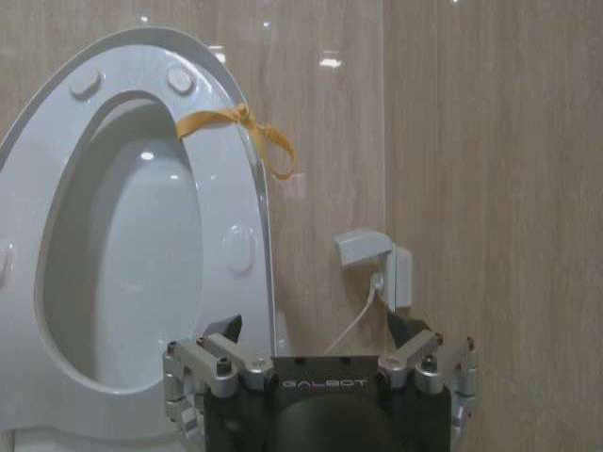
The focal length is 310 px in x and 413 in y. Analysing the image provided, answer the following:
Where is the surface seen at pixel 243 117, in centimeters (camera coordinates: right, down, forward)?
(-8.1, -11.3, 40.6)

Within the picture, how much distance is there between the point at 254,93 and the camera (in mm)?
694

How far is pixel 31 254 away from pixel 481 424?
0.654 meters

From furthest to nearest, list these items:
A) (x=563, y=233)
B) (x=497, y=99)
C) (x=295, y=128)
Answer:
1. (x=295, y=128)
2. (x=497, y=99)
3. (x=563, y=233)

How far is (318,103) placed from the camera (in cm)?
70.0

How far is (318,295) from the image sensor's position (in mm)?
680

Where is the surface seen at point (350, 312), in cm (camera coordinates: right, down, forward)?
(10.1, 13.6, 68.1)

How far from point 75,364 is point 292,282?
0.397 m

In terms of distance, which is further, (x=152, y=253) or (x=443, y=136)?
(x=443, y=136)

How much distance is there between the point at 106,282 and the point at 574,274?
0.572 meters

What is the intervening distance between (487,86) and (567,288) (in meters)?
0.230

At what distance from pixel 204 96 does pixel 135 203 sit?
15.5 cm

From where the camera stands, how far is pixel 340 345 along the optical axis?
67.6 centimetres

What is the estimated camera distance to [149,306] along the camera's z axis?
428mm

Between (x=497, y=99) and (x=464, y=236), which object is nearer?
(x=497, y=99)

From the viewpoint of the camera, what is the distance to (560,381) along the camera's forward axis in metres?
0.347

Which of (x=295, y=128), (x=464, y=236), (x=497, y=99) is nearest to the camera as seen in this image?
(x=497, y=99)

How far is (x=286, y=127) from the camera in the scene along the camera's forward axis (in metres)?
0.695

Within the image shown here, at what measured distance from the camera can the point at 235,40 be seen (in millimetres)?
696

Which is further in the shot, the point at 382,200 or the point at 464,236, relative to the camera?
the point at 382,200

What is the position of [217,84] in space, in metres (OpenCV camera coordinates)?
(-0.121, -0.153, 0.423)

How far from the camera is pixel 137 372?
1.351ft

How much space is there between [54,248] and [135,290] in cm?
10.1
